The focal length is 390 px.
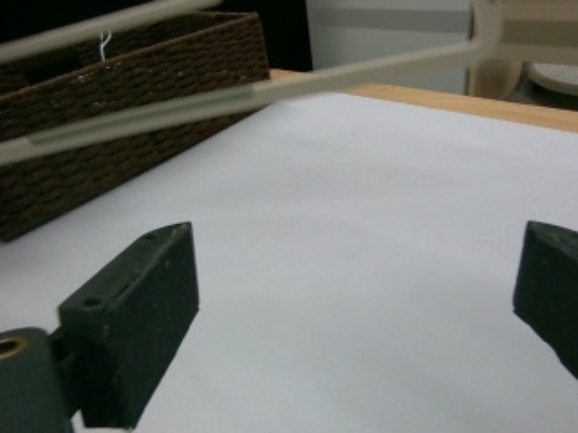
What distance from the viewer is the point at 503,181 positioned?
0.333 meters

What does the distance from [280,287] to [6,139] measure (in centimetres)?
29.2

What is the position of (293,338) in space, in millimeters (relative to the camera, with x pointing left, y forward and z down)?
(-3, 249, 77)

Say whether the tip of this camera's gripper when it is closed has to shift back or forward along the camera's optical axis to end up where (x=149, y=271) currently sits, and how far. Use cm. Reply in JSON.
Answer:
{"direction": "back", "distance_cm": 3.4}

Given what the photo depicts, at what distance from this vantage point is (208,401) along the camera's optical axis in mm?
227

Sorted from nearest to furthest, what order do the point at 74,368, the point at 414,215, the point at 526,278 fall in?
the point at 74,368, the point at 526,278, the point at 414,215

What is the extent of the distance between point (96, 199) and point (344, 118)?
30.3 centimetres

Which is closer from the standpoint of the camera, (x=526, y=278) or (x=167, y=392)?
(x=526, y=278)

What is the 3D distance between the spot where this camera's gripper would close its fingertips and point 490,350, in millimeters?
158

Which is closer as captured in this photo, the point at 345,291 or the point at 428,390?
the point at 428,390

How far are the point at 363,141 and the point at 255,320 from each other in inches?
9.95

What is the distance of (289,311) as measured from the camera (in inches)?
10.51

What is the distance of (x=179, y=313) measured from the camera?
3.54 inches

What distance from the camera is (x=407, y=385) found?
21.0 cm

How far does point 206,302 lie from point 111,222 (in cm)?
16.9

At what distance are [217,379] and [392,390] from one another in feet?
0.336

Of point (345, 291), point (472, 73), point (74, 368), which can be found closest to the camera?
point (74, 368)

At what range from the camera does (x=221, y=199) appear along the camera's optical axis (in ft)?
1.300

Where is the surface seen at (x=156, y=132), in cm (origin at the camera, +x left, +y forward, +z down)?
(15.1, 46.4, -9.7)

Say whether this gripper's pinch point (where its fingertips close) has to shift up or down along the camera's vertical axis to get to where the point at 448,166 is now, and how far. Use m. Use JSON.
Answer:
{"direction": "up", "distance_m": 0.054}

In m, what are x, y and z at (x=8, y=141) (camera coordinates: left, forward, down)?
(0.251, 0.372, -0.068)

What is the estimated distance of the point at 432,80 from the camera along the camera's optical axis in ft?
4.985

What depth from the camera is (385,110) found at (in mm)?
489

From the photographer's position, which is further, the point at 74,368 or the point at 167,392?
the point at 167,392

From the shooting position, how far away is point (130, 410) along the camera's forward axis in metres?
0.071

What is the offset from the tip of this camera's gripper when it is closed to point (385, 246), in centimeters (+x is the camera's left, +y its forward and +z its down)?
(-5.7, 18.7, 1.7)

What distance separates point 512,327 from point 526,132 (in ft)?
0.833
